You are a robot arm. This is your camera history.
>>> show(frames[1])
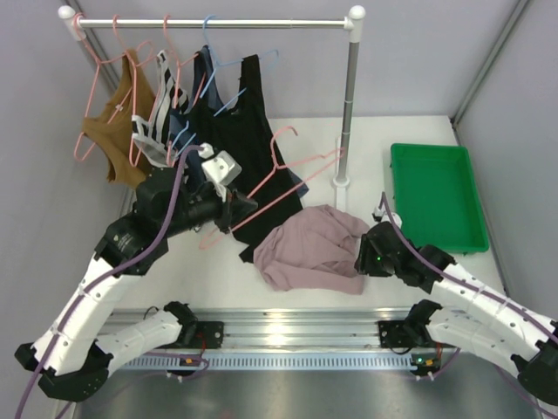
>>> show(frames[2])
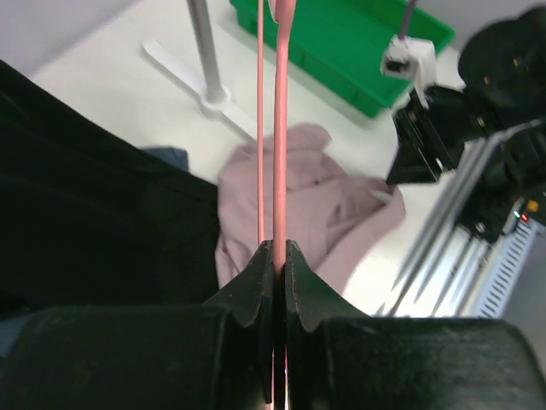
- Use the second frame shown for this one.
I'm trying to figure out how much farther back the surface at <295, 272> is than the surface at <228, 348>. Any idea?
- 65 millimetres.
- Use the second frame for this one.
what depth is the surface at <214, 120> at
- 583 millimetres.
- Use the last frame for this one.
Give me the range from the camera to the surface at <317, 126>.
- 570 millimetres.
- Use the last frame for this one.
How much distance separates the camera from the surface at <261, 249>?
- 128 millimetres.
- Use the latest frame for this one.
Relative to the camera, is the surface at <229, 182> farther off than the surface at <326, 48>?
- No.
